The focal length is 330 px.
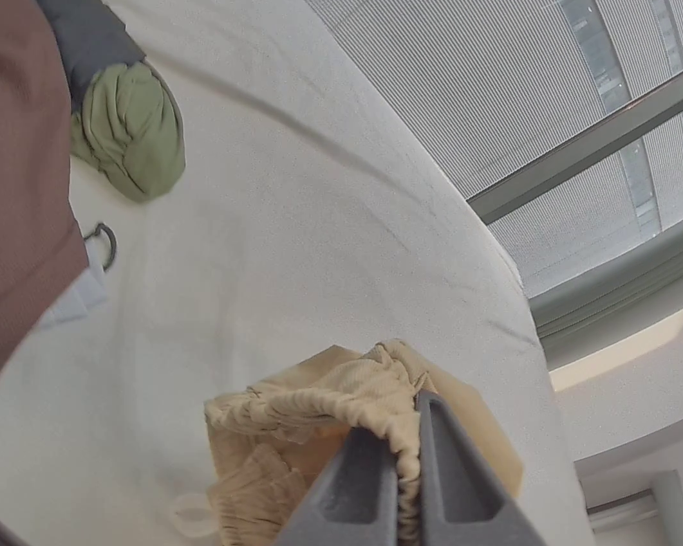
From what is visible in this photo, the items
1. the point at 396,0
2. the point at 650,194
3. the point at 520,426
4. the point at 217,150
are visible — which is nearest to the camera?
the point at 217,150

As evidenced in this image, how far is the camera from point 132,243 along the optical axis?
0.257 metres

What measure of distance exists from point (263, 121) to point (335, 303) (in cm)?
27.6

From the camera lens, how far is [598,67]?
3.082 feet

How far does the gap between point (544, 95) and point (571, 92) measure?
128mm

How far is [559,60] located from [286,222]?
1.303 meters

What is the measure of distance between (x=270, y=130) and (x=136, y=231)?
0.878 feet

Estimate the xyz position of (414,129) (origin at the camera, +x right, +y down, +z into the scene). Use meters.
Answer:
(0.292, -0.588, 1.268)

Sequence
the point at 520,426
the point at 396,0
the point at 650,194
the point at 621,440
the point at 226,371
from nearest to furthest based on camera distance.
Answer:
the point at 226,371 < the point at 520,426 < the point at 396,0 < the point at 650,194 < the point at 621,440

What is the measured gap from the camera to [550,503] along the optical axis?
61.3 cm

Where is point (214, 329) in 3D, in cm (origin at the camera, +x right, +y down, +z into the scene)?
(-10.9, 5.0, 28.5)

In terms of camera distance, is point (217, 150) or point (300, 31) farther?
point (300, 31)

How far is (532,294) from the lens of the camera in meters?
1.751

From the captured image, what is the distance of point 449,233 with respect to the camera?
35.71 inches

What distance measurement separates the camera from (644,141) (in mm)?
1036

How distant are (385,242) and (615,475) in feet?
7.807

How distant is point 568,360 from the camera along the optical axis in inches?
70.35

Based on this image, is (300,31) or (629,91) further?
(629,91)

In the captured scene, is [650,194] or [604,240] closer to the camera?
[650,194]

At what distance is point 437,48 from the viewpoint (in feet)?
3.380

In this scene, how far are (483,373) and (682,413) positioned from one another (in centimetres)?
164.6

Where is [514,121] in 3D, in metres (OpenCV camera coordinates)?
(0.710, -0.625, 1.175)

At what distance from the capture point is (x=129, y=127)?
24.4 centimetres
